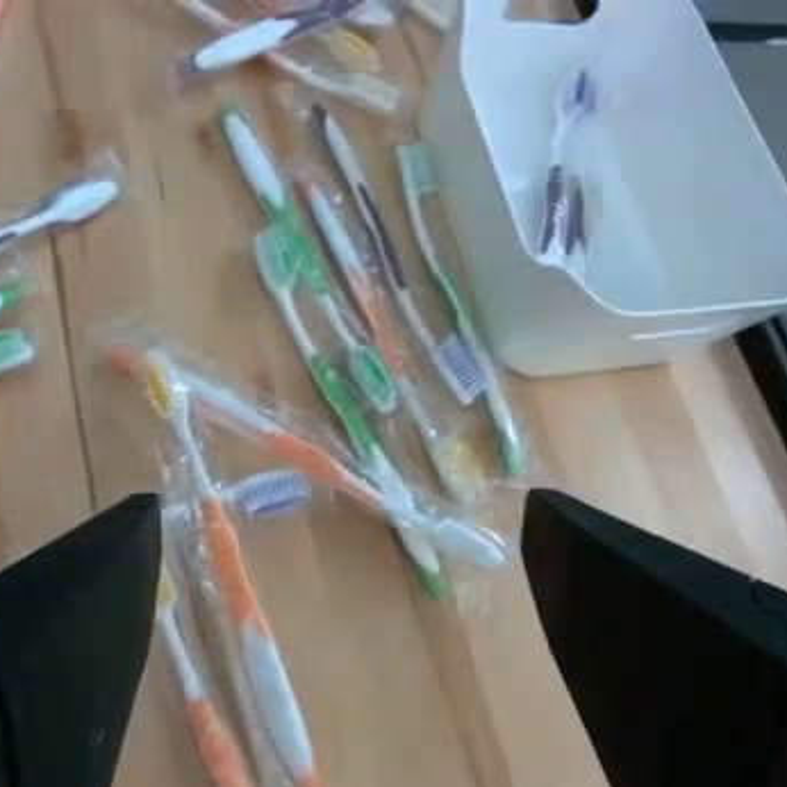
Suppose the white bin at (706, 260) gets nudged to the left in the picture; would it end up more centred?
yes
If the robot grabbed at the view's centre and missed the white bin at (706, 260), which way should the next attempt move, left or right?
right
